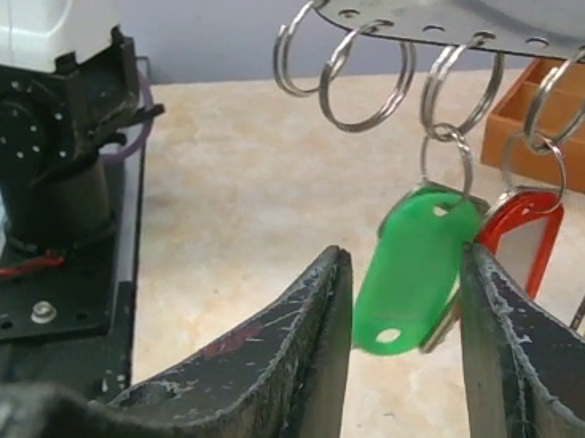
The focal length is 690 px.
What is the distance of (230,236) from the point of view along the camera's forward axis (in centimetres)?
52.3

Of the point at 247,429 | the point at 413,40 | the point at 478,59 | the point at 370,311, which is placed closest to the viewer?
the point at 247,429

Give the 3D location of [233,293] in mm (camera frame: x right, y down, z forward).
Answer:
(-36, 49, 475)

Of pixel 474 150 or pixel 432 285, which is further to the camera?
pixel 474 150

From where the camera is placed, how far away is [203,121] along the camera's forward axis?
664 mm

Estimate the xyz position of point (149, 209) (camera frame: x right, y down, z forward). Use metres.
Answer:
(-0.105, -0.008, 0.554)

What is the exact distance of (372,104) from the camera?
27.28 inches

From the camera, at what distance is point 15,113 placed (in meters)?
0.409

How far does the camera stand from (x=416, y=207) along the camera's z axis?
0.138 m

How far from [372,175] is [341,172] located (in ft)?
0.085

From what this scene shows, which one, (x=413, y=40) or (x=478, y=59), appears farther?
(x=478, y=59)

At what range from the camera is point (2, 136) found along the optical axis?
423mm

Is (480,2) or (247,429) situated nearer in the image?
(247,429)

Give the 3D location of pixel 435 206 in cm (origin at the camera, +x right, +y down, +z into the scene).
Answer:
(2.9, -0.3, 13.7)

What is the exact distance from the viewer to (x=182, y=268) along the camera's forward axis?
1.630 feet

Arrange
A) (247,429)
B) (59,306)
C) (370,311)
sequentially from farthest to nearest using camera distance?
(59,306) > (370,311) > (247,429)

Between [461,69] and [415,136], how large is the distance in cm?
17.2

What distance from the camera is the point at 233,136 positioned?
0.642m

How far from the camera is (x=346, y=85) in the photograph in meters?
0.729

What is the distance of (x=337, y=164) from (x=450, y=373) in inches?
9.50

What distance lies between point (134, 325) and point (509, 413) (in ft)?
1.302

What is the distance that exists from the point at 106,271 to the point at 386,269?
0.365 metres

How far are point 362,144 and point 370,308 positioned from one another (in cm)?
48.9
